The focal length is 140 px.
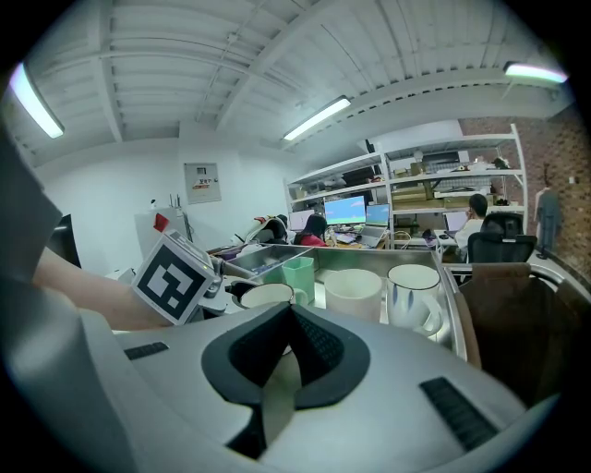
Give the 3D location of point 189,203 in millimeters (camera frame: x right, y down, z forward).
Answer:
(-1336, -428, 1551)

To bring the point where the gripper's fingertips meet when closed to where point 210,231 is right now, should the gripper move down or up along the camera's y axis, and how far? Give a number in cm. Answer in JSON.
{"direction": "up", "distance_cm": 12.3}

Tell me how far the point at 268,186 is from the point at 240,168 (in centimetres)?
69.6

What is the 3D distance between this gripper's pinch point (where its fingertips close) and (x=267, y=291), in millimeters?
120

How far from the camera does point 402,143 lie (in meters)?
2.45

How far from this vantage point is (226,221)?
192.3 cm

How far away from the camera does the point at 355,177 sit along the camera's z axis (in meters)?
3.58

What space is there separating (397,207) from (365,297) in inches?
78.36

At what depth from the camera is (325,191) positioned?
246.5 cm

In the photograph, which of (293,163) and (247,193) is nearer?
(247,193)

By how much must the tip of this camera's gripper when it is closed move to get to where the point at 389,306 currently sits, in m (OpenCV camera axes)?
(0.145, 0.047, 0.056)

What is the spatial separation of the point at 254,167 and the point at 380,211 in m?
2.21

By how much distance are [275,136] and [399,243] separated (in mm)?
2989

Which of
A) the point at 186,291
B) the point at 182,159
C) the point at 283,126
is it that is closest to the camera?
the point at 186,291

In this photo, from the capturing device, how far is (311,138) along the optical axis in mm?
2705

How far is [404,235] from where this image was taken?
161.2 centimetres

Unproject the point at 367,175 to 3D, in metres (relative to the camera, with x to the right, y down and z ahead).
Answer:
(2.115, -1.734, 3.453)

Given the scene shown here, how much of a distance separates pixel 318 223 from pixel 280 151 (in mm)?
2360

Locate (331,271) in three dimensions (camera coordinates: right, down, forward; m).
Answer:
(0.119, 0.106, 0.409)

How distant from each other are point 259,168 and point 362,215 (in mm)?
2023

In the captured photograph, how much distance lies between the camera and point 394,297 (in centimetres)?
15.0

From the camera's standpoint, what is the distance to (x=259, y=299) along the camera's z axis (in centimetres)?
20.2

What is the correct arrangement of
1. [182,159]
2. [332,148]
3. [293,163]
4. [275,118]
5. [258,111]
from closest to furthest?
1. [182,159]
2. [258,111]
3. [275,118]
4. [332,148]
5. [293,163]

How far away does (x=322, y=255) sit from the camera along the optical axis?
42.0 centimetres

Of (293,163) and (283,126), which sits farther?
(293,163)

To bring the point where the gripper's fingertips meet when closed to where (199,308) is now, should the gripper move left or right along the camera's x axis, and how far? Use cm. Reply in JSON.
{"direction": "left", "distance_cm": 8.4}
